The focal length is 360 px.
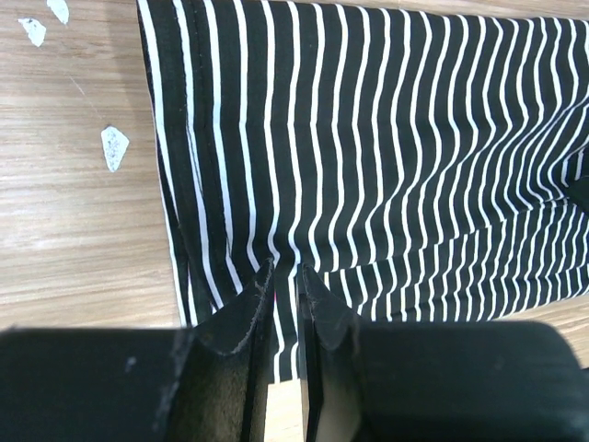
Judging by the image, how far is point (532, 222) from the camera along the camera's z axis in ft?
0.737

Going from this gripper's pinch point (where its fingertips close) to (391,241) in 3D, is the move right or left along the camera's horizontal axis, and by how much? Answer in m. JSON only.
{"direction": "right", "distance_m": 0.055}

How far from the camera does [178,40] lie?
124mm

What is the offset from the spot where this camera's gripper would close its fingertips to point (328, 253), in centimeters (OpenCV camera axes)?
(2.0, -0.3, 3.1)

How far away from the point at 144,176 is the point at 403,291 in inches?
5.94

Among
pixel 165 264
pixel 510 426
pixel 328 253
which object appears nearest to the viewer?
pixel 510 426

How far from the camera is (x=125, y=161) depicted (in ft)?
0.449

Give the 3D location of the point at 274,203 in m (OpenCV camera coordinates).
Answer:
(-0.009, -0.008, 0.161)

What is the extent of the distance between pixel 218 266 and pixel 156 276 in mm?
28

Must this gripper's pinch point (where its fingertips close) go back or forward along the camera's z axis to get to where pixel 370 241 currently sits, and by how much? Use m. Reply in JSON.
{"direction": "forward", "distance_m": 0.040}

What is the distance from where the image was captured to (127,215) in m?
0.145

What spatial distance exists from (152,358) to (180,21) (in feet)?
0.410

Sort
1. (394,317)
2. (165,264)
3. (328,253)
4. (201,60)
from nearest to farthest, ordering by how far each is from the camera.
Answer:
1. (201,60)
2. (165,264)
3. (328,253)
4. (394,317)

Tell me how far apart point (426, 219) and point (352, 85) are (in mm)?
87

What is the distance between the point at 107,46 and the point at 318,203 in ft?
0.334

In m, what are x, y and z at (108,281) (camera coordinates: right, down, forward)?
(-0.080, 0.025, 0.153)

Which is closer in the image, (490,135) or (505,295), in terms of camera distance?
(490,135)

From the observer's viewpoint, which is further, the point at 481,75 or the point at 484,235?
the point at 484,235

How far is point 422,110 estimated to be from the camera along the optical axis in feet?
0.556

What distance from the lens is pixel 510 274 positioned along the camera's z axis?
0.238 meters

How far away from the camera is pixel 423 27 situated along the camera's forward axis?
0.497 feet

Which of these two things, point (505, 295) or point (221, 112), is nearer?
point (221, 112)

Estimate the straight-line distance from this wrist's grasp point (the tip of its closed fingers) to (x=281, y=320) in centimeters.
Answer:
4.4

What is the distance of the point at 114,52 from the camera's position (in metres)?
0.122

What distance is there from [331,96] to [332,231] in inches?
2.48

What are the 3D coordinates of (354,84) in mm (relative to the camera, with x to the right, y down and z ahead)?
(25, -59, 153)

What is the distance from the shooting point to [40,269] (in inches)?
5.59
